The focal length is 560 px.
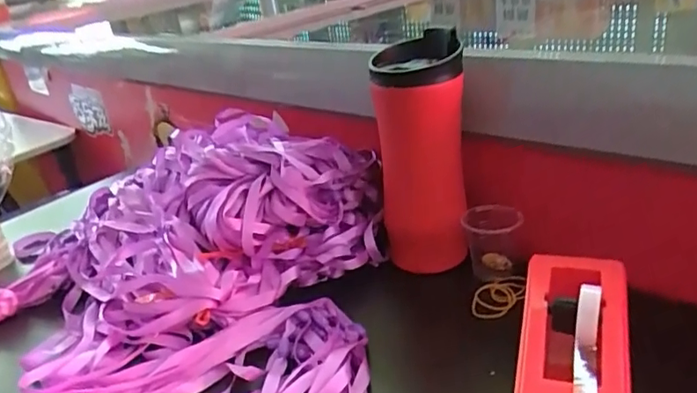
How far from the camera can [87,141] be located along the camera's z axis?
4.241 ft

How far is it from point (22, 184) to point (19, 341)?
1.16 m

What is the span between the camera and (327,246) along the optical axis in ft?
1.62

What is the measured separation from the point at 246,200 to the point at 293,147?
86 mm

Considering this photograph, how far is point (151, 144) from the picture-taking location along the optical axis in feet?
3.49

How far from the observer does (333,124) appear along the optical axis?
2.045 feet

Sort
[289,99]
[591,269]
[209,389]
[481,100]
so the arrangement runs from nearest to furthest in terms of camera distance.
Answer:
[591,269] < [209,389] < [481,100] < [289,99]

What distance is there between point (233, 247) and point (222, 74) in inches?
14.97

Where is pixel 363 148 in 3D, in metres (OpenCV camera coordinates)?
(0.016, -0.052, 0.609)

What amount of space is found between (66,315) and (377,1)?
3.097ft

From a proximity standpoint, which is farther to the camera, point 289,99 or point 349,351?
point 289,99

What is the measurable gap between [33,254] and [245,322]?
0.36m

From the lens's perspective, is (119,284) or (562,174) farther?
(119,284)

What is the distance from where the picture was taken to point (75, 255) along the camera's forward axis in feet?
1.96

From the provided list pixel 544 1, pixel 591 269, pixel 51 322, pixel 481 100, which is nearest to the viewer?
pixel 591 269

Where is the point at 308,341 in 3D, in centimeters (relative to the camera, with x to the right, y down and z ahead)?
(-3.1, 11.1, 42.9)

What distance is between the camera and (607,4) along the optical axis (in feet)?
8.45

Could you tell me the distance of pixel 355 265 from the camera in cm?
50.2

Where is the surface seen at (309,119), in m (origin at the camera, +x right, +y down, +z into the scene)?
(-0.046, -0.090, 0.654)

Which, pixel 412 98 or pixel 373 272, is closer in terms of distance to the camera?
pixel 412 98

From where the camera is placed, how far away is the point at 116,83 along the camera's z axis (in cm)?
104.5

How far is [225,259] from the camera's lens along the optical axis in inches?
19.17

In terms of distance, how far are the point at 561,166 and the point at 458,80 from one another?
104 mm
